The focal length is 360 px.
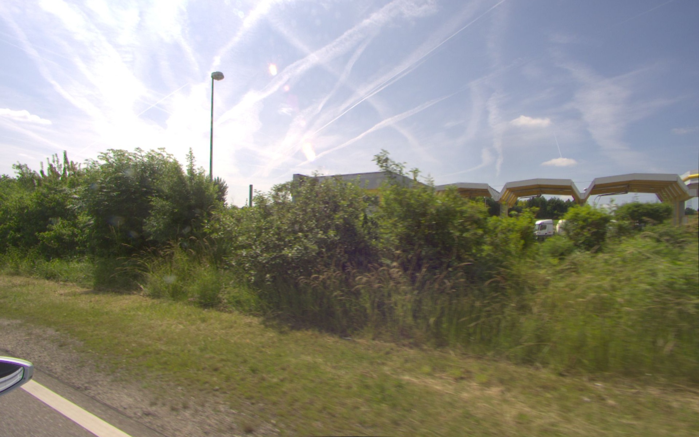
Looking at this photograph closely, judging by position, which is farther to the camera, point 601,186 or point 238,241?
point 601,186

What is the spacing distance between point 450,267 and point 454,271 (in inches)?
17.8

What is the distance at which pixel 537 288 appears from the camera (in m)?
5.30

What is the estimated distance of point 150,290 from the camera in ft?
27.3

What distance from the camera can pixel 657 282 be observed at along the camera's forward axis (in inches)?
163

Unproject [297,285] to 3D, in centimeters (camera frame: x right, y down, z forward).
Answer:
(-96, 107, 657)

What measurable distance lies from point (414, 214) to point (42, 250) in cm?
1504

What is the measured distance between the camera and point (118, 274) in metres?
9.31

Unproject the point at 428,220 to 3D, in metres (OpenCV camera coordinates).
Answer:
(1.27, -0.08, 5.80)

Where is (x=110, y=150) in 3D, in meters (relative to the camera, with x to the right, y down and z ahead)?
(-7.17, -2.15, 10.68)

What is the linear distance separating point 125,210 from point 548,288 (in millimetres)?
10695

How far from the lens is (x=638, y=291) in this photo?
14.1 feet

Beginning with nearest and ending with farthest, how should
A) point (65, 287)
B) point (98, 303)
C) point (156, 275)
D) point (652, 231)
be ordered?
1. point (652, 231)
2. point (98, 303)
3. point (156, 275)
4. point (65, 287)

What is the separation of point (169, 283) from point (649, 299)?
28.4ft

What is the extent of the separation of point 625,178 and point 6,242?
30377 mm

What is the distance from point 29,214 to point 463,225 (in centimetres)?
1698

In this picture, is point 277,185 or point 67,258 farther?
point 67,258

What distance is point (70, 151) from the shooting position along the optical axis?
83.3 feet

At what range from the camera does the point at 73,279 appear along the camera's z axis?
34.0 feet

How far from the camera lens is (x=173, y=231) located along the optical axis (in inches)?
366

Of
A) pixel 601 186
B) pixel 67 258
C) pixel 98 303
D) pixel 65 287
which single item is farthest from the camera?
pixel 601 186

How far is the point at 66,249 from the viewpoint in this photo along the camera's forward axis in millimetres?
11917

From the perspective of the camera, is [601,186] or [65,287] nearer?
[65,287]
